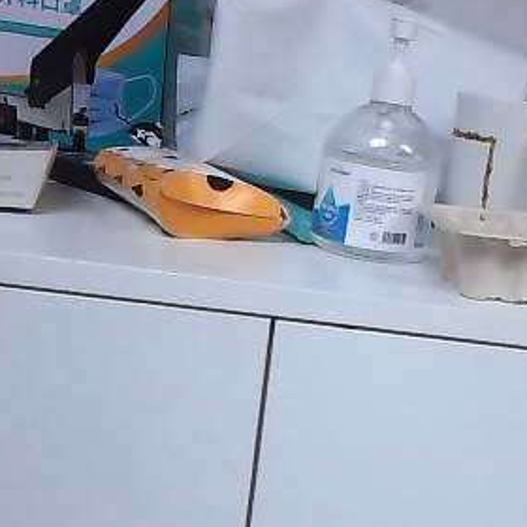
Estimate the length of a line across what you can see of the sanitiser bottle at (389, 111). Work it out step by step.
True span ~ 16.1 cm
Opposite edges: (364, 256), (405, 20)
Span in the image = sqrt((405 - 364)**2 + (256 - 20)**2) = 240 px
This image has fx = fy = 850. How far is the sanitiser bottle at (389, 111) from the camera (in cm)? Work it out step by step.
Distance from the camera = focal length * true span / span in the image = 850 * 16.1 / 240 = 57.0 cm
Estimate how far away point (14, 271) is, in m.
0.47
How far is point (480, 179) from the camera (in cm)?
62.7
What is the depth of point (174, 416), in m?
0.50
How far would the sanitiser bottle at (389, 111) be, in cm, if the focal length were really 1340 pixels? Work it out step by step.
Distance from the camera = focal length * true span / span in the image = 1340 * 16.1 / 240 = 89.9 cm
